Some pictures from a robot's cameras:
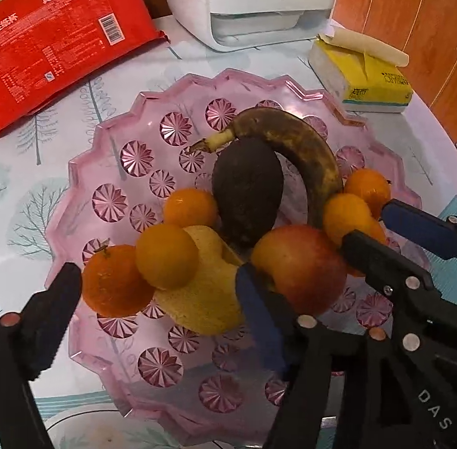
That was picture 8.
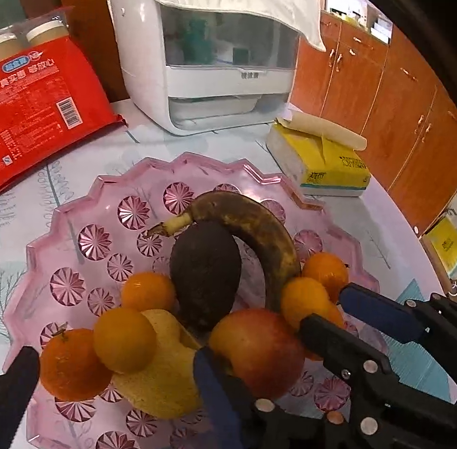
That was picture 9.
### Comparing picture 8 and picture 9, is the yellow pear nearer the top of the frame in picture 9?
no

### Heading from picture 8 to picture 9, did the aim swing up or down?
up

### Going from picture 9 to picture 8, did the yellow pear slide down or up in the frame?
up

